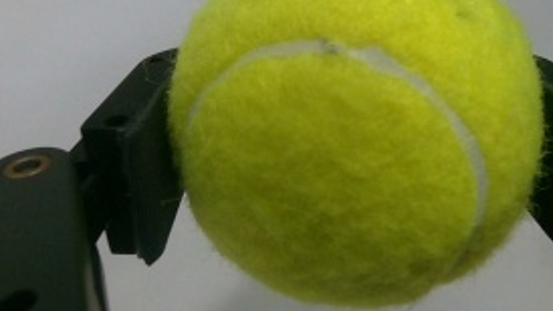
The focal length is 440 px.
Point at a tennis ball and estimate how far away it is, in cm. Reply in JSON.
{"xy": [356, 104], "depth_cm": 6.2}
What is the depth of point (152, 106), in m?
0.08
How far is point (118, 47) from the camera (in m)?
0.23
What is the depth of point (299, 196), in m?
0.07
